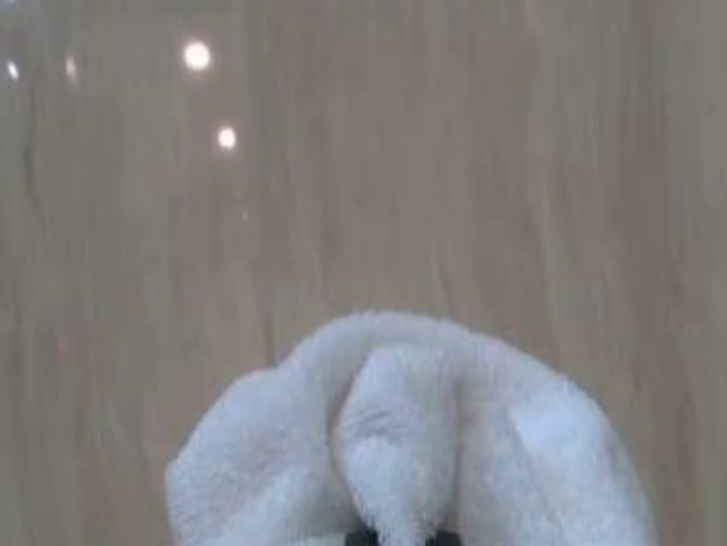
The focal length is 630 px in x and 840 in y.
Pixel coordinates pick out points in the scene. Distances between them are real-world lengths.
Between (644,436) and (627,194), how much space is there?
0.271 ft

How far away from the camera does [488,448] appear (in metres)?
0.212

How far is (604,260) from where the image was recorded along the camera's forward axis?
0.282 m

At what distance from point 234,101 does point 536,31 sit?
0.447 feet

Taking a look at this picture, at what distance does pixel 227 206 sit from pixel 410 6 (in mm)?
104

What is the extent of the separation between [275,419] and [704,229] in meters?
0.206

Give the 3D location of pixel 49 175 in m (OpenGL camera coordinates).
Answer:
(-0.131, 0.030, -0.266)

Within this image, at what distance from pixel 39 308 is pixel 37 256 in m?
0.016

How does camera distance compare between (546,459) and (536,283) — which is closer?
(546,459)

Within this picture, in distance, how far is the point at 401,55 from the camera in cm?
28.3

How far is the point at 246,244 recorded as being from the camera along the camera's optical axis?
26.9 centimetres

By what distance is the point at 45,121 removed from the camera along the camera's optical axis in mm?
268

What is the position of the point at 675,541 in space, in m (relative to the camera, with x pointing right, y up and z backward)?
(0.142, -0.091, -0.275)

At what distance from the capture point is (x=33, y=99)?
0.880 feet

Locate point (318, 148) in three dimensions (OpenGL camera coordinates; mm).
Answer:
(-19, 40, -276)

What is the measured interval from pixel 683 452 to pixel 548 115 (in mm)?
130

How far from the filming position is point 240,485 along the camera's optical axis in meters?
0.216

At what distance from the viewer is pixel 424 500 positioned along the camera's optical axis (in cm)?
18.9

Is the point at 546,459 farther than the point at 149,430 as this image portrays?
No

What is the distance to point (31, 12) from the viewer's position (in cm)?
27.2

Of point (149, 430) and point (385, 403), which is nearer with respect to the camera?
point (385, 403)
